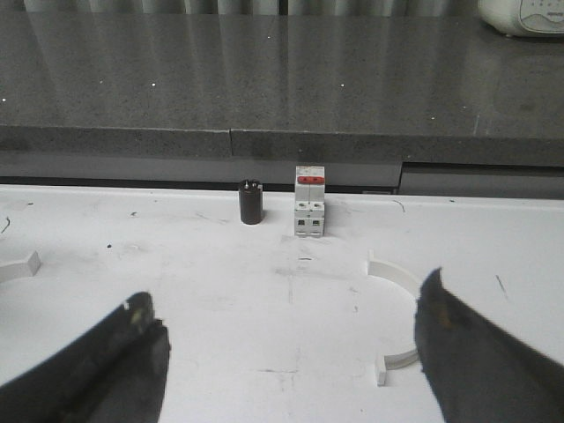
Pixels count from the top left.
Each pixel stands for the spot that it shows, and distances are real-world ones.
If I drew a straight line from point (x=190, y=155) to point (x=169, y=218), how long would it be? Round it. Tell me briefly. It comes to 9 centimeters.
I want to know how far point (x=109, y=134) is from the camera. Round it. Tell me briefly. About 57 centimeters.
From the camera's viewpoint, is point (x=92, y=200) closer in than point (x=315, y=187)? no
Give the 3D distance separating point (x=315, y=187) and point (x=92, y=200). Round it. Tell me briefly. Close to 31 centimeters.
